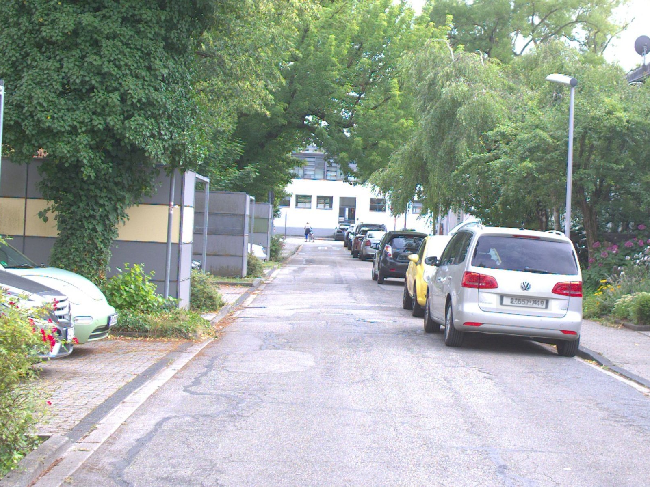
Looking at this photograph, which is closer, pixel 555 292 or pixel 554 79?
pixel 555 292

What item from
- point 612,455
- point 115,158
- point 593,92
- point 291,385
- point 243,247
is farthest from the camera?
point 243,247

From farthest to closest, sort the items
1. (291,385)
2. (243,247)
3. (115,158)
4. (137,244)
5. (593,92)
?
(243,247)
(593,92)
(137,244)
(115,158)
(291,385)

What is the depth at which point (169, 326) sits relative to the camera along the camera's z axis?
58.8 ft

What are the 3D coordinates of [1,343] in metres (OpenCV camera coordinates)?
(-1.87, 0.57, 8.07)

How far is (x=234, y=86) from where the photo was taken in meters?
33.6

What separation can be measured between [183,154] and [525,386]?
6368 mm

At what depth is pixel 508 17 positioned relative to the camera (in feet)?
257

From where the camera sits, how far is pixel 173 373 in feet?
47.0

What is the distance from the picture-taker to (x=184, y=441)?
9.82 m

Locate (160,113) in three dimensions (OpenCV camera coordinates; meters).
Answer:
(-2.12, -1.66, 17.92)

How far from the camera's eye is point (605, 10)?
7630cm

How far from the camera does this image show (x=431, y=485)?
8315 mm

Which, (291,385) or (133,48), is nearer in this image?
(291,385)

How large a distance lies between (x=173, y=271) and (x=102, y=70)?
138 inches

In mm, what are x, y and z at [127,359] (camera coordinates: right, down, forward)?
(-2207, 1296, 15615)

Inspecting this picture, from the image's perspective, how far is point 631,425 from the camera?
11.7m

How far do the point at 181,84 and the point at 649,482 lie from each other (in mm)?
10925

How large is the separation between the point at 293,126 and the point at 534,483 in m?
52.7

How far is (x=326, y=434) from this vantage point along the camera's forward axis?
1022 centimetres

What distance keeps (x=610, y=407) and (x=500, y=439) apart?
9.40ft

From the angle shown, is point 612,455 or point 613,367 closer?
point 612,455

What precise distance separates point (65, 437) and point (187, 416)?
1467mm
